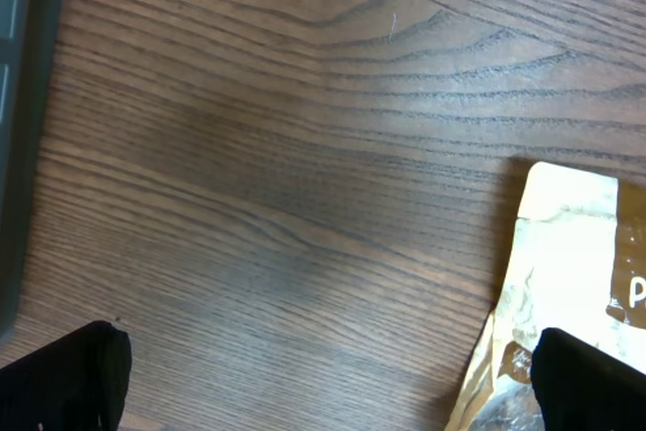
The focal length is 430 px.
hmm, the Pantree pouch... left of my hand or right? right
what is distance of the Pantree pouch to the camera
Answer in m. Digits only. 0.194
